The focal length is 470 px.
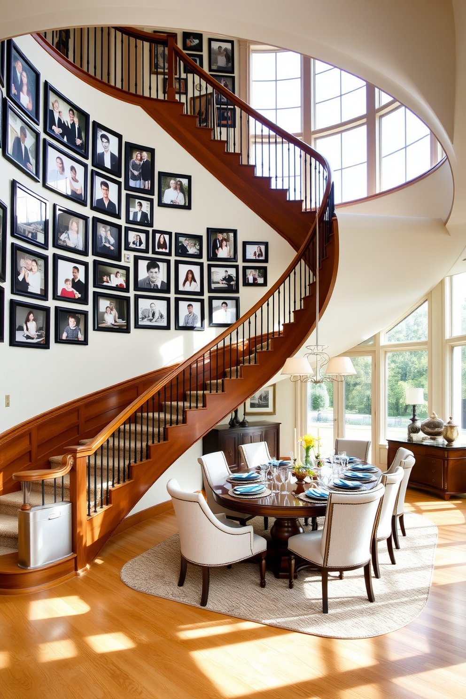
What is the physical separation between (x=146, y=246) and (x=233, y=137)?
3.53 m

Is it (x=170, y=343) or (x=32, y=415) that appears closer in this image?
(x=32, y=415)

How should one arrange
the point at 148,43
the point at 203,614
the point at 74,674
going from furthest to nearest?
the point at 148,43 > the point at 203,614 > the point at 74,674

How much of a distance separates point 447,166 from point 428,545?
4893mm

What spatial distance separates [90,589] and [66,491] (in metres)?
1.21

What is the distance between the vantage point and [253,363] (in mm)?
6262

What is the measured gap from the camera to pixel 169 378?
5160 mm

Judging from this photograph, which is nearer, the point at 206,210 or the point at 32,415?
the point at 32,415

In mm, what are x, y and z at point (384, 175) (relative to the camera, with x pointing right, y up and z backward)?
(2676, 3076, -8289)

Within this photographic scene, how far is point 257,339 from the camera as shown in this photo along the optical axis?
23.8 ft

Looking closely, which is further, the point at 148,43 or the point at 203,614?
the point at 148,43

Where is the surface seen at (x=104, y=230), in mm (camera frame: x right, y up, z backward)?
(-1682, 1553, -6102)

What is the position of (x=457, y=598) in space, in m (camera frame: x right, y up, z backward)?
(1.80, -2.00, -3.76)

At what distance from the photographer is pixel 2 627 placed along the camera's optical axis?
3.29 metres

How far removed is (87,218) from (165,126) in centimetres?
213

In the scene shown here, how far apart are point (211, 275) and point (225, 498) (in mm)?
3990

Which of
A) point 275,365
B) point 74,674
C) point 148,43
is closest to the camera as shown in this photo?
point 74,674

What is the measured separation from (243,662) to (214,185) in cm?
617

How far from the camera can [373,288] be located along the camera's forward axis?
661 cm

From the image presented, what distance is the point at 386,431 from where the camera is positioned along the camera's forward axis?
8.40m

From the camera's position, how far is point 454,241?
6312 mm

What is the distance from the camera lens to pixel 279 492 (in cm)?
415

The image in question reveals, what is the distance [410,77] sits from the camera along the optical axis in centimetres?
274
